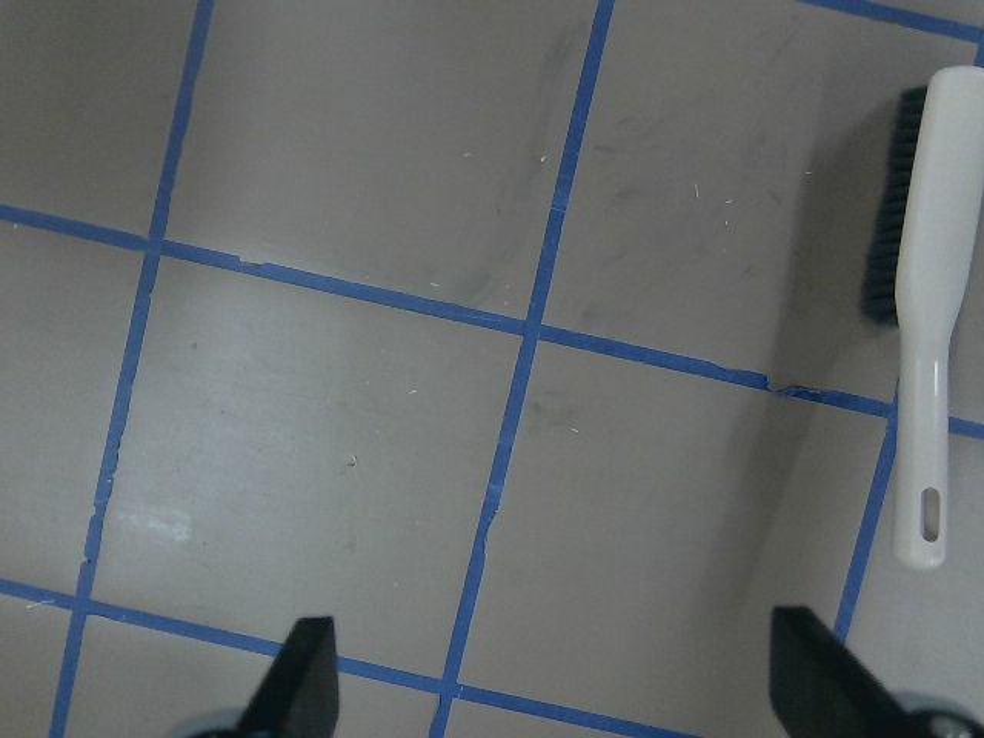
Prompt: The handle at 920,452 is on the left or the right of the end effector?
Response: right

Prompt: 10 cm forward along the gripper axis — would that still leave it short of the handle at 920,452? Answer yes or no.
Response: Yes.

